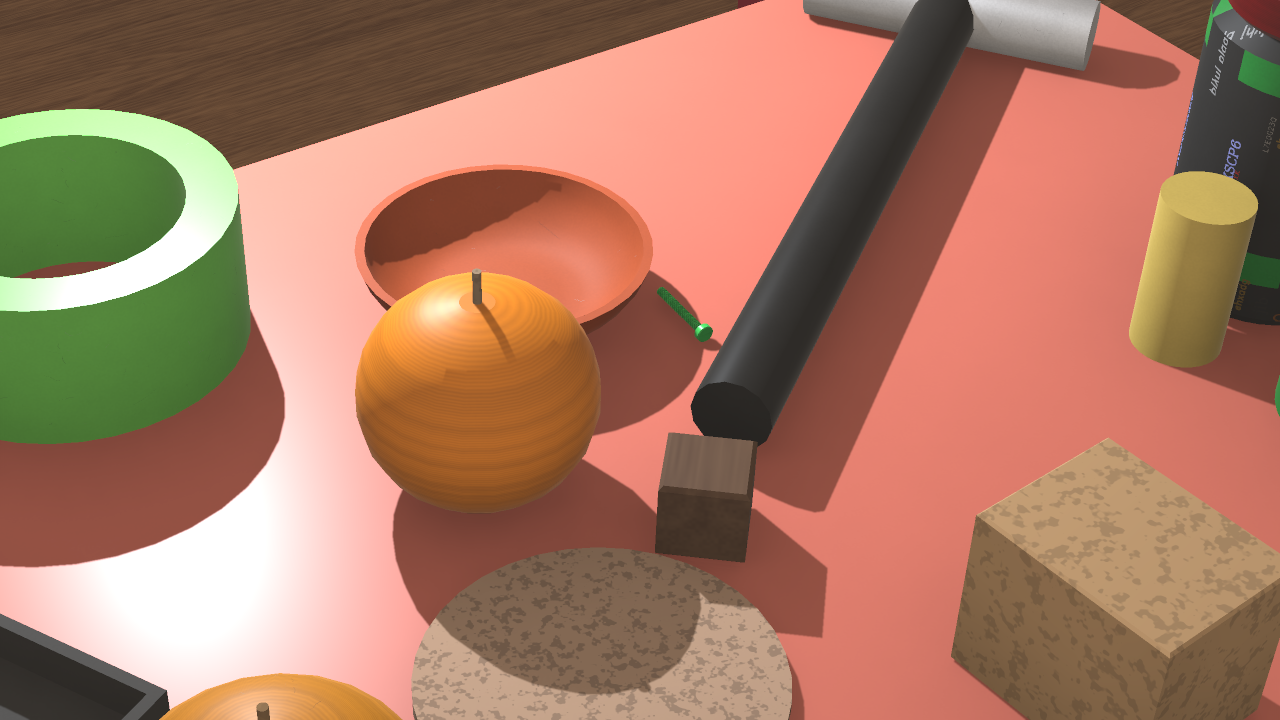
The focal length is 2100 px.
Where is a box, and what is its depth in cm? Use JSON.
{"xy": [1117, 598], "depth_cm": 50.0}
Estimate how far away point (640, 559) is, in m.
0.57
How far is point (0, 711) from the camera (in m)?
0.53
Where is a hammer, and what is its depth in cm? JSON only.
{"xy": [865, 185], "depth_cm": 69.0}
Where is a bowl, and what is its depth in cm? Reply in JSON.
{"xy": [509, 237], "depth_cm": 69.1}
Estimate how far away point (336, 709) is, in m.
0.44
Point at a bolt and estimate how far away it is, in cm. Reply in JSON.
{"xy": [699, 328], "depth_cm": 65.6}
